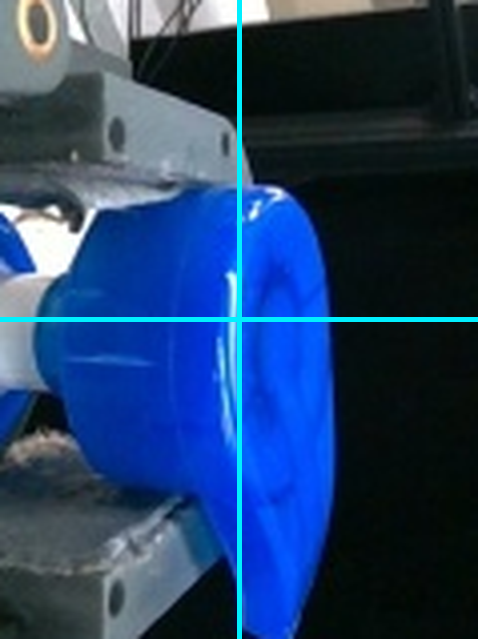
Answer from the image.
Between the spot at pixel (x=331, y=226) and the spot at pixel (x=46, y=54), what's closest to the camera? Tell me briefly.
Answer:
I'd say the spot at pixel (x=46, y=54).
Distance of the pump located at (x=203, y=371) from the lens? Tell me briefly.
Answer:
It's 0.083 m away.
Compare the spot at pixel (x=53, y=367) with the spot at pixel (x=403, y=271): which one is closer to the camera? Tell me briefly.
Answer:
The spot at pixel (x=53, y=367), it seems.
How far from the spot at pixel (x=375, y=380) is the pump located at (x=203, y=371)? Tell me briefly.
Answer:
Just about 1.177 m.
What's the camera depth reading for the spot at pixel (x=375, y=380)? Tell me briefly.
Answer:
The depth is 1.241 m.
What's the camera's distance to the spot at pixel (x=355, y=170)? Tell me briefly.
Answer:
1.447 m.
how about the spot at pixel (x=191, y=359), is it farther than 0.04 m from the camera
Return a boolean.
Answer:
true
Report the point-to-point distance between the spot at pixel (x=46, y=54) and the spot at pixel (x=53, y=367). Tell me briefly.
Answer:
My estimate is 0.035 m.
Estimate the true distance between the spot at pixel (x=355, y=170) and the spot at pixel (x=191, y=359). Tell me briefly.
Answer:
Approximately 1.402 m.
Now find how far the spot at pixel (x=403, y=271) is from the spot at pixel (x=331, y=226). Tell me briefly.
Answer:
Around 0.161 m.
